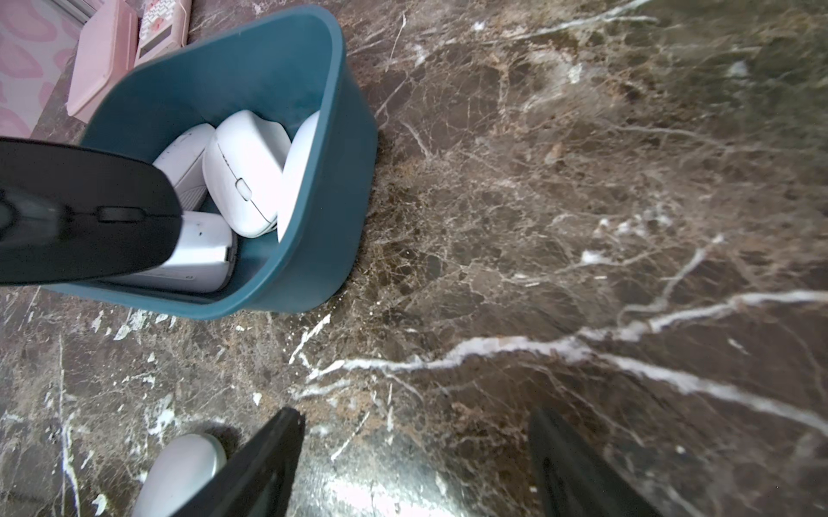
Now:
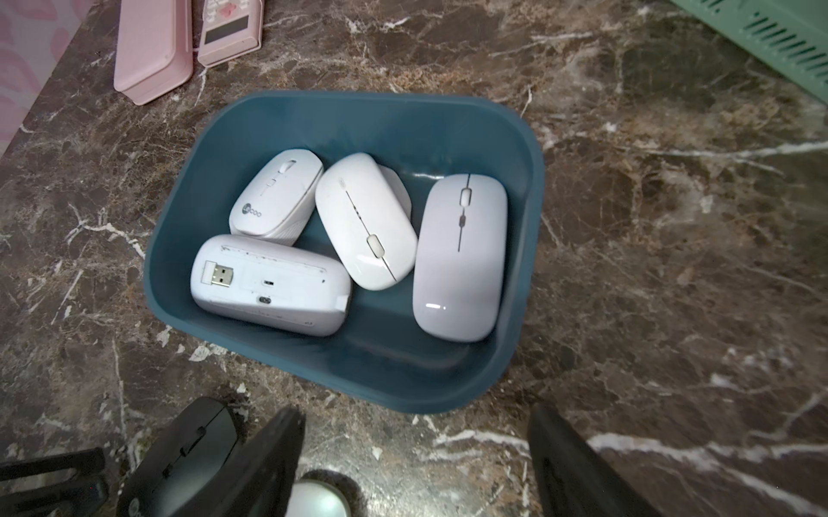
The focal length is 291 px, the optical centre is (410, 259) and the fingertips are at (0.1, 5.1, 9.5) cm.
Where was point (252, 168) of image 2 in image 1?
[156, 148]
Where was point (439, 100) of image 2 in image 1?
[266, 20]
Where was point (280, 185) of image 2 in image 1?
[172, 156]
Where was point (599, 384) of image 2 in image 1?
[464, 288]
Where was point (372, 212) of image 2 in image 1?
[239, 157]
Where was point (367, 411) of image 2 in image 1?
[251, 358]
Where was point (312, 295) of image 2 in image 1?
[191, 249]
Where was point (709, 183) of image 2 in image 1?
[577, 52]
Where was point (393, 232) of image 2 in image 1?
[260, 172]
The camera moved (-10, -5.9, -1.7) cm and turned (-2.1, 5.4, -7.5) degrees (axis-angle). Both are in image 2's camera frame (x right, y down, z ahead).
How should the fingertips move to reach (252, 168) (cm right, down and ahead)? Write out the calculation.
Same point in image 1: (156, 148)
Lens distortion: small
Without the rotation = (156, 148) rotated by (2.1, -5.4, 7.5) degrees = (118, 87)
Parallax in x = 118 − 252 = -134 px
Pixels from centre = 118 − 410 = -292 px
Depth = (focal length × move right − pixels from centre × move ahead) ÷ parallax = (291 × (-10) − (-292) × (-1.7)) ÷ (-134) = (-2910 − 496.4) ÷ (-134) = -3406.4 ÷ (-134) = 25.4 cm
Right of the camera ≈ -13.9 cm
Down from the camera ≈ -7.4 cm
From the fingertips = (right, down, depth) − fingertips = (-13.9, -7.4, 25.4) − (0.1, 5.1, 9.5) = (-14.0, -12.5, 15.9) cm
Between the fingers? no
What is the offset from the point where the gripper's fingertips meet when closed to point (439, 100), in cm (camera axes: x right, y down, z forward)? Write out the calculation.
Same point in image 1: (266, 20)
Lens distortion: small
Without the rotation = (266, 20) rotated by (2.1, -5.4, 7.5) degrees = (261, -31)
Parallax in x = 261 − 439 = -178 px
Pixels from centre = 261 − 410 = -149 px
Depth = (focal length × move right − pixels from centre × move ahead) ÷ parallax = (291 × (-10) − (-149) × (-1.7)) ÷ (-178) = (-2910 − 253.3) ÷ (-178) = -3163.3 ÷ (-178) = 17.8 cm
Right of the camera ≈ 1.7 cm
Down from the camera ≈ -9.1 cm
From the fingertips = (right, down, depth) − fingertips = (1.7, -9.1, 17.8) − (0.1, 5.1, 9.5) = (1.6, -14.2, 8.3) cm
Between the fingers? no
